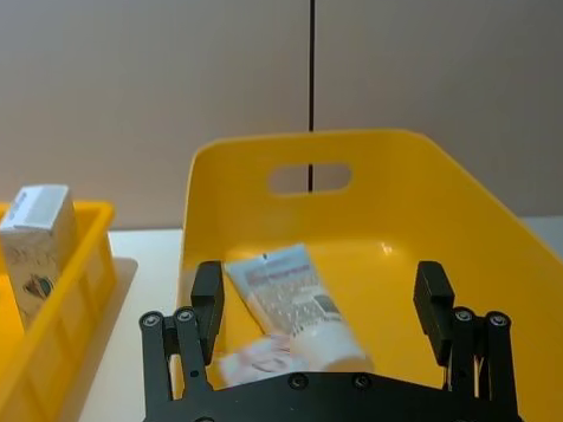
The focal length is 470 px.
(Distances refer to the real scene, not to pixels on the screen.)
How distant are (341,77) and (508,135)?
0.590 feet

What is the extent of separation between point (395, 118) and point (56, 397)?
1.159 ft

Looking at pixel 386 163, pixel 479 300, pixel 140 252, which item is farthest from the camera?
pixel 140 252

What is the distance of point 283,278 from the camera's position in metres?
0.393

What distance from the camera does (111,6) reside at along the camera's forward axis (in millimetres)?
381

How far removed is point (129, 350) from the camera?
0.357 meters

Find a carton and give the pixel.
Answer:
[252, 356]

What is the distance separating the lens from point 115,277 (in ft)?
1.382

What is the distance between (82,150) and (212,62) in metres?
0.157

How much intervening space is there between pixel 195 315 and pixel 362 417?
0.063 metres

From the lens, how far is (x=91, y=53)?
1.315 ft

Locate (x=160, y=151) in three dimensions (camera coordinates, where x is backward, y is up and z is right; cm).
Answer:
(-45.3, 5.8, -11.8)

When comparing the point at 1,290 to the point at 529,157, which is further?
the point at 529,157

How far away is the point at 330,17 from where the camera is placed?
1.276 ft

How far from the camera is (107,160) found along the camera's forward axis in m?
0.456

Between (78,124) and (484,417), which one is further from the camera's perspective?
(78,124)

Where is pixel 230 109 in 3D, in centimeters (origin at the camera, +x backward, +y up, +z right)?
(-43.1, 9.5, -4.8)

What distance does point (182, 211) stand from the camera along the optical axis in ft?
1.604
